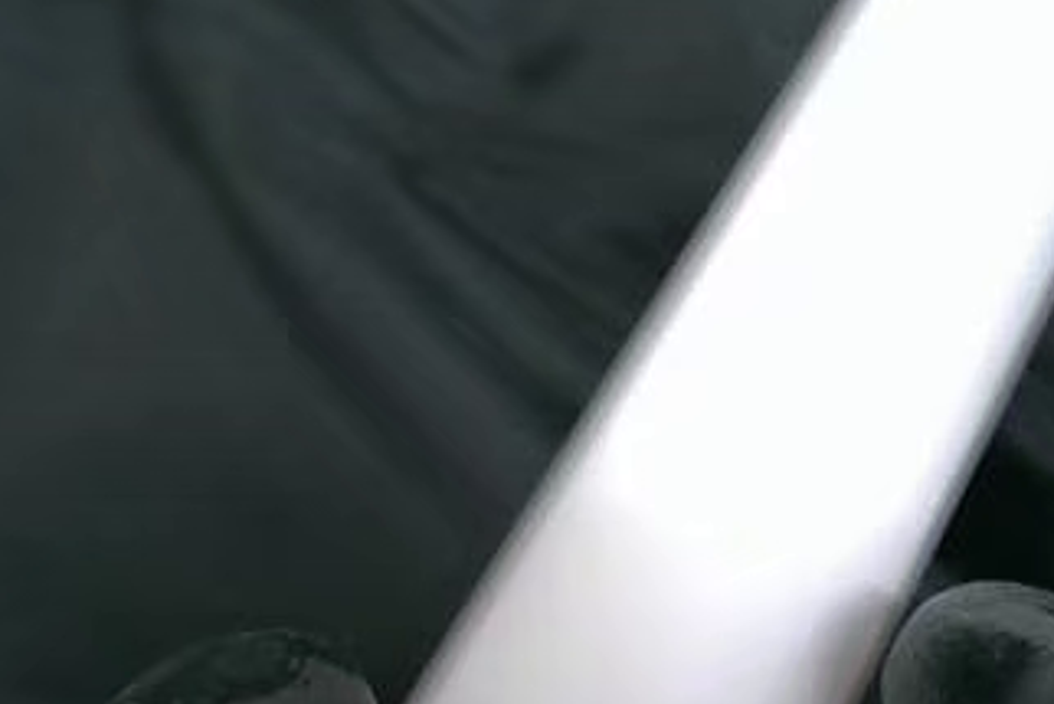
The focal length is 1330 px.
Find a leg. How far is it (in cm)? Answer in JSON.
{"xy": [761, 440], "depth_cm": 12.2}
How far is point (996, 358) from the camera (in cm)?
13.1
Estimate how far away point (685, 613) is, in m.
0.114
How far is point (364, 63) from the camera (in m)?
0.187
